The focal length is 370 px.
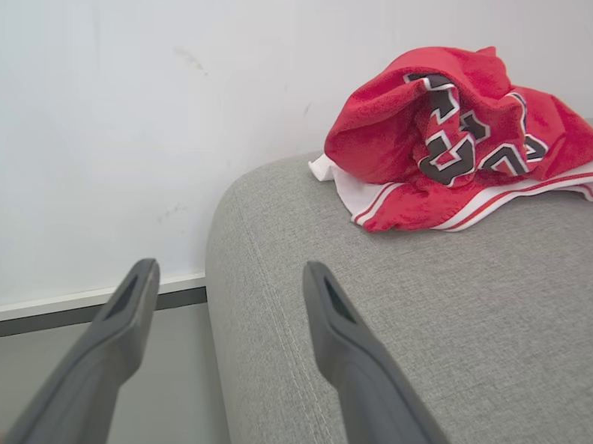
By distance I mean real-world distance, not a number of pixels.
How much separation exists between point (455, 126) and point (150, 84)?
1.265 feet

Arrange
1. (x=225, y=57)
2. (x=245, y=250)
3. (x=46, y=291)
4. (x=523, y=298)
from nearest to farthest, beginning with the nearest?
(x=523, y=298)
(x=245, y=250)
(x=225, y=57)
(x=46, y=291)

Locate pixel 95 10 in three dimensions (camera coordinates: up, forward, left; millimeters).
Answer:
(253, 408, 236)

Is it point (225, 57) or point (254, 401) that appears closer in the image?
point (254, 401)

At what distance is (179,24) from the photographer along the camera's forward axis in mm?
449

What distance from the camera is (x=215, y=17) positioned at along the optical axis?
460mm

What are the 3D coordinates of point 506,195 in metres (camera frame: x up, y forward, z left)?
(0.018, 0.290, -0.149)

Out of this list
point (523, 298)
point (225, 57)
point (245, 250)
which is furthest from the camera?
point (225, 57)

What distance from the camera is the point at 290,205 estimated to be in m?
0.34

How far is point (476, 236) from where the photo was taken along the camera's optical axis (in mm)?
277

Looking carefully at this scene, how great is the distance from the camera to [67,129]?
46.1cm

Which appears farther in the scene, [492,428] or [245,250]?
[245,250]

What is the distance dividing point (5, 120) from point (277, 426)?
0.50 meters

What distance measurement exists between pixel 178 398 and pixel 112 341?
539 millimetres

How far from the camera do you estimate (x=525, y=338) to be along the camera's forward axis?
0.21 m

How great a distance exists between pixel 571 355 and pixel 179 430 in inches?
18.86

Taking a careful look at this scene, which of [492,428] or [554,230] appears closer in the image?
[492,428]

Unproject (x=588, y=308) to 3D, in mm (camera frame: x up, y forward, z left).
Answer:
(-49, 224, -163)

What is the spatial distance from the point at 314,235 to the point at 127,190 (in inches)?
14.31

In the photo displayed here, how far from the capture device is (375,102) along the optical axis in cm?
26.6

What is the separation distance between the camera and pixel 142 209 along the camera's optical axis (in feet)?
1.83

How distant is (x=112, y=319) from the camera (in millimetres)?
77

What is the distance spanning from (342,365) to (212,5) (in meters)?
0.49
